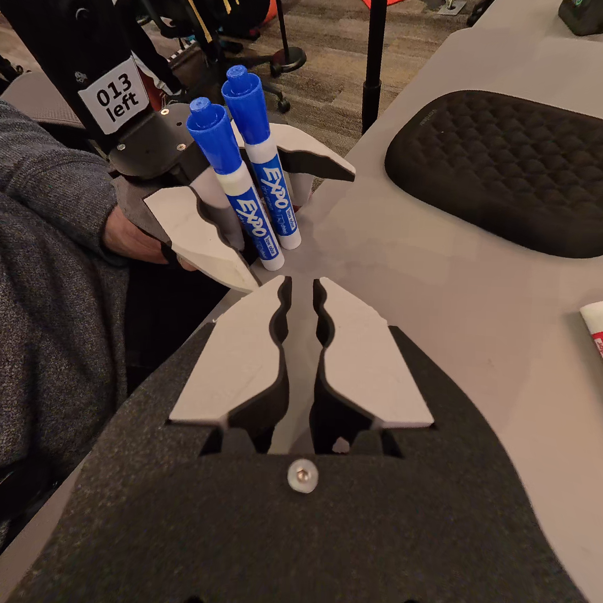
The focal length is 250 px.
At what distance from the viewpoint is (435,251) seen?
0.638ft

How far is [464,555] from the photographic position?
0.132ft

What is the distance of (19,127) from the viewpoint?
221 mm

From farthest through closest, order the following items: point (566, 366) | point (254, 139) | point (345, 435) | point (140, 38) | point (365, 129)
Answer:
1. point (140, 38)
2. point (365, 129)
3. point (566, 366)
4. point (254, 139)
5. point (345, 435)

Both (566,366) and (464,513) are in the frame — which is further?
(566,366)

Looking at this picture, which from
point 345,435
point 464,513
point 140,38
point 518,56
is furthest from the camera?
point 140,38

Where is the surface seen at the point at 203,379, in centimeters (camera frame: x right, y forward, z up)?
(-2.8, 7.2, -2.2)

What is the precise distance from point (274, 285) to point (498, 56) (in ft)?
1.231

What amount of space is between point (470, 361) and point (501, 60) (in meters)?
0.332

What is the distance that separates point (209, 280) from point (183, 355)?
8.05 inches

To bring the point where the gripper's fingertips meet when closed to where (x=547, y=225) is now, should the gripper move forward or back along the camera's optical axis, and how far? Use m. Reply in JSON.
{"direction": "forward", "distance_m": 0.028}

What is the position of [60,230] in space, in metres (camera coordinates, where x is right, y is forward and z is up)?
(-0.215, 0.225, 0.064)

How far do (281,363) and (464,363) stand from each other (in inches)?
5.49

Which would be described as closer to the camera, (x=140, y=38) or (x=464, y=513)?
(x=464, y=513)

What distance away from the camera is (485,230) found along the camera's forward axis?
0.639ft

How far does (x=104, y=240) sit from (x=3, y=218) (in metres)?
0.060

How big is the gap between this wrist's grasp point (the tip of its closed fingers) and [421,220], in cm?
12.9

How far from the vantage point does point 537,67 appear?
257mm

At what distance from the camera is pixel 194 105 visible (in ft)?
0.343

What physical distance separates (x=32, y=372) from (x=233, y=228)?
6.46 inches

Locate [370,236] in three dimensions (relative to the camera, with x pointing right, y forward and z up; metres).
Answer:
(0.057, 0.209, 0.054)

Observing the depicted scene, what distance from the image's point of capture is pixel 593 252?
0.553 ft

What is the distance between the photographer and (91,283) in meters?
0.228

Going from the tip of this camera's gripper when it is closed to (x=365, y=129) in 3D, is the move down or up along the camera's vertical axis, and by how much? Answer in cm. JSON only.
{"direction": "up", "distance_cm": 37.0}

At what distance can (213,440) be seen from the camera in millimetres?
60

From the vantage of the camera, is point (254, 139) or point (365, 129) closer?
point (254, 139)

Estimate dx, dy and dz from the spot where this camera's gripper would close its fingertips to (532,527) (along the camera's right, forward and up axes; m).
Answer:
(0.042, -0.096, -0.052)
